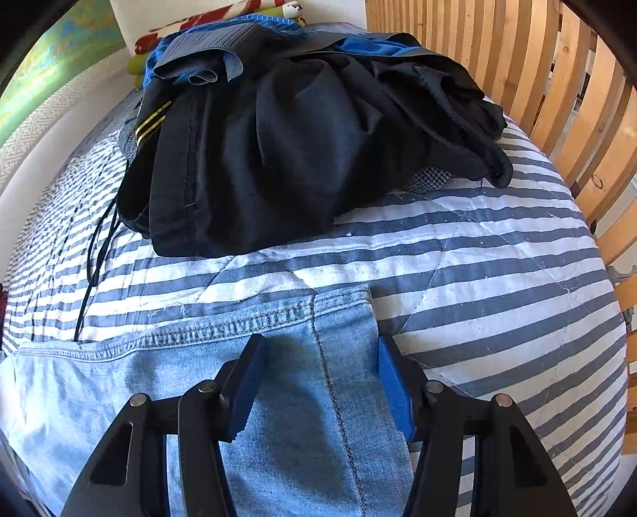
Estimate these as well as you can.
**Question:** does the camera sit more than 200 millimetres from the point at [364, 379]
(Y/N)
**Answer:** N.

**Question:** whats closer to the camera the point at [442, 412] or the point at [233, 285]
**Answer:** The nearer one is the point at [442, 412].

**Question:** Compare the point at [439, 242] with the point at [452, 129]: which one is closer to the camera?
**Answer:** The point at [452, 129] is closest.

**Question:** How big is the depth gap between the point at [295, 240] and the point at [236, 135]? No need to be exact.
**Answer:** 37 millimetres behind.

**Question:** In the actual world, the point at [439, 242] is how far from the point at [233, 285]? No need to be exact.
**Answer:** ~129 millimetres

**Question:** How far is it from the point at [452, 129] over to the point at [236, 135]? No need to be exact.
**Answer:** Roughly 116 millimetres in a straight line.

